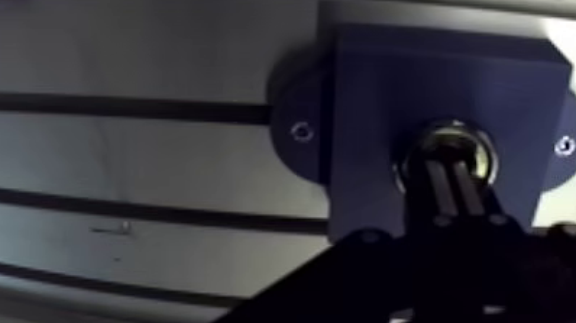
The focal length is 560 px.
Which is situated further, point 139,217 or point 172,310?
point 172,310

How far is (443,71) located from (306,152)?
0.06 m

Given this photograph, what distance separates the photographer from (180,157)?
0.715 ft

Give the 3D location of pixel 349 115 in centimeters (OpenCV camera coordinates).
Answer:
(1.9, -1.4, 17.2)

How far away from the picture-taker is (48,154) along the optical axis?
0.23 metres

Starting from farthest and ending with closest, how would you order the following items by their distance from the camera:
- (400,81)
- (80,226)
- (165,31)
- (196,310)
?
(196,310) → (80,226) → (165,31) → (400,81)

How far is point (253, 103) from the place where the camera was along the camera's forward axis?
0.21m

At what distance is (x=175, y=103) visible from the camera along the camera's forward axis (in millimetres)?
212

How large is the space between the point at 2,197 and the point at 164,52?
0.404 feet

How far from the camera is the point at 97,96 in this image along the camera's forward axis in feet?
0.70

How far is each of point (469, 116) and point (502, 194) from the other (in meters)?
0.03

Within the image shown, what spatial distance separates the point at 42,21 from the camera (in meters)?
0.19

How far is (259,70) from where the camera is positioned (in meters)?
0.19

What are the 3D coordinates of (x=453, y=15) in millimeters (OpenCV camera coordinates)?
(55, -49, 176)

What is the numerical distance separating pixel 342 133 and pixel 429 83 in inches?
1.25

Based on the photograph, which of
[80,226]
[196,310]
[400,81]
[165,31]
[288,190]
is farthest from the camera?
[196,310]

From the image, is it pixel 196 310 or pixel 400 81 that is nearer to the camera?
pixel 400 81

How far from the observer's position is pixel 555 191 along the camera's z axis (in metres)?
0.21

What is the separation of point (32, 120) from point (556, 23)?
209mm

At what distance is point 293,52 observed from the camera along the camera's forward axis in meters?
0.19

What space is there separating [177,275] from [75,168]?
68 millimetres

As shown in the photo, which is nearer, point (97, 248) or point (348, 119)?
point (348, 119)

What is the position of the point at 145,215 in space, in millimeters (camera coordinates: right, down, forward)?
(-63, 24, 239)
